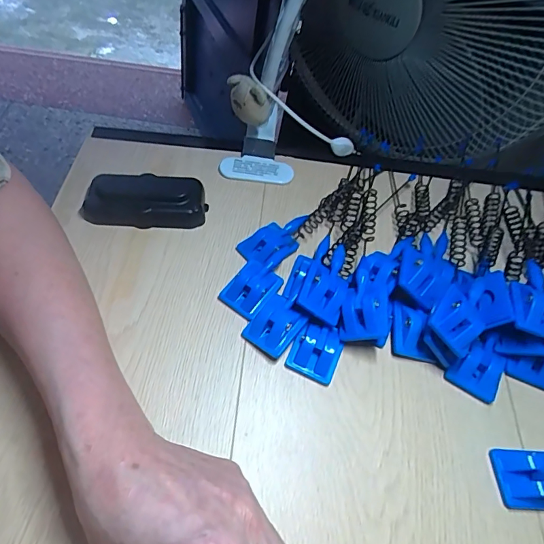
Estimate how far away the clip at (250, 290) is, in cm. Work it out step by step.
Endpoints: (274, 272), (236, 313)
Actual size ≈ 4.5 cm
Size in pixels = √((274 − 236)² + (313 − 272)²) = 56 px
Focal length ≈ 430 px
Depth = focal length × actual size / size in pixels = 430 × 4.5 / 56 = 34.6 cm
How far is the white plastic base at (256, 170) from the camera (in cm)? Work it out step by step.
Endpoints: (219, 164), (294, 173)
Actual size ≈ 7.6 cm
Size in pixels = √((294 − 219)² + (173 − 164)²) = 76 px
Depth = focal length × actual size / size in pixels = 430 × 7.6 / 76 = 43.0 cm
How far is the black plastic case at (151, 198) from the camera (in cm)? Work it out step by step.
Endpoints: (82, 203), (207, 205)
Actual size ≈ 11.4 cm
Size in pixels = √((207 − 82)² + (205 − 203)²) = 125 px
Depth = focal length × actual size / size in pixels = 430 × 11.4 / 125 = 39.2 cm
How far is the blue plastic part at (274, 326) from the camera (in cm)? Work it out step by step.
Endpoints: (292, 302), (257, 349)
Actual size ≈ 4.4 cm
Size in pixels = √((292 − 257)² + (349 − 302)²) = 59 px
Depth = focal length × actual size / size in pixels = 430 × 4.4 / 59 = 32.1 cm
